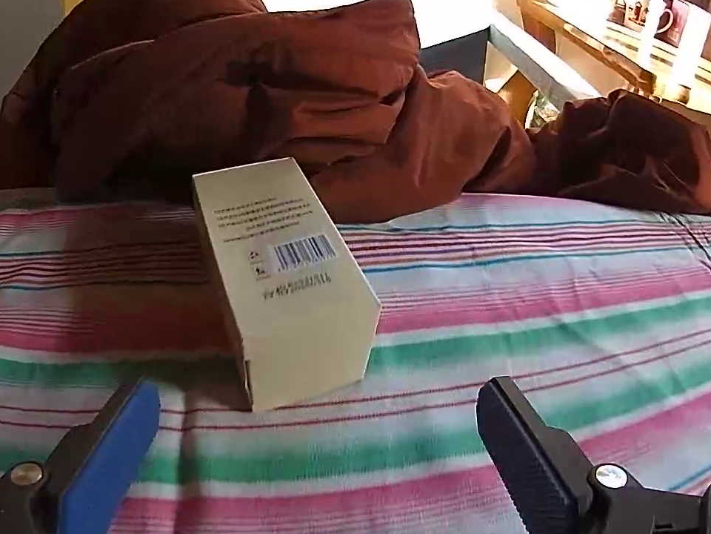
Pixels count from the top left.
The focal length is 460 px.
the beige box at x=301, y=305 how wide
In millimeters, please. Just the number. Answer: 47
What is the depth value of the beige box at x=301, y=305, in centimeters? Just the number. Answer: 14.5
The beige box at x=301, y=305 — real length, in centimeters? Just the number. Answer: 10.0
